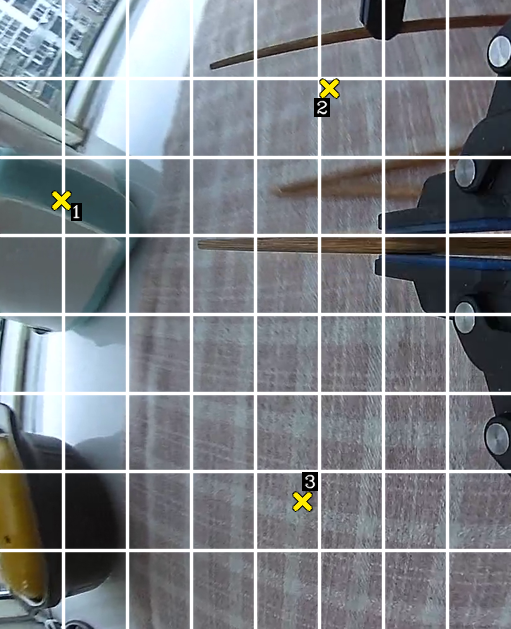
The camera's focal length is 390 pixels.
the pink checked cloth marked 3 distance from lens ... 7.4 inches
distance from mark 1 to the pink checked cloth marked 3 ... 8.9 inches
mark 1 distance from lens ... 8.7 inches
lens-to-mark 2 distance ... 8.7 inches
